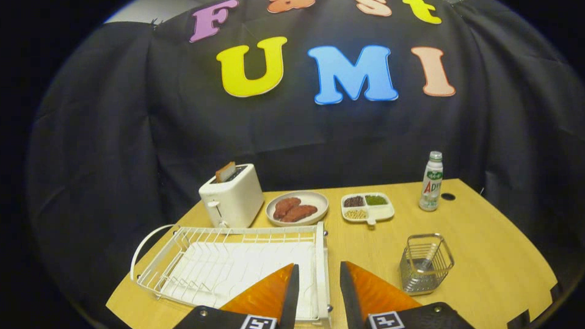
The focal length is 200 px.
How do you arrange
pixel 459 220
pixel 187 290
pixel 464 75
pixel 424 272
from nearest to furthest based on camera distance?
pixel 424 272 → pixel 187 290 → pixel 459 220 → pixel 464 75

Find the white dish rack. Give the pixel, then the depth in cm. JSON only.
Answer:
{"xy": [228, 262], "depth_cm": 41.2}

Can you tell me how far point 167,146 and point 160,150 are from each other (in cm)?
5.4

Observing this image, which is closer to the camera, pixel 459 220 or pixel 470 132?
pixel 459 220

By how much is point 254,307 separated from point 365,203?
1.869 feet

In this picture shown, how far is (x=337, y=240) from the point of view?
1.470 ft

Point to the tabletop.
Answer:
[491, 265]

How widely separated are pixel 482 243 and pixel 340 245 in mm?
367

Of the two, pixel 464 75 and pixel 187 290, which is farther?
pixel 464 75

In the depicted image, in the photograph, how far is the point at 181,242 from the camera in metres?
0.516

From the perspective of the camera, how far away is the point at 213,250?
47.0cm

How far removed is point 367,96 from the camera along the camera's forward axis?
76.2 centimetres

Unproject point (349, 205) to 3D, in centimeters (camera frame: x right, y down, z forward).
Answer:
(17.8, 14.6, 59.6)

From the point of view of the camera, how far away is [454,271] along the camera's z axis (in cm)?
23.6

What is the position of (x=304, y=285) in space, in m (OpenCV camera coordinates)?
(0.015, 0.261, 0.314)

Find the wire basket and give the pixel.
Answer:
(425, 263)

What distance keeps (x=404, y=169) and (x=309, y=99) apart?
1.803ft

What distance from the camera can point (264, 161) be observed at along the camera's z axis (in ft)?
2.930

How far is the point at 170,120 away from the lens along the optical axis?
2.853 feet

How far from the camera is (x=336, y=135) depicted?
828mm
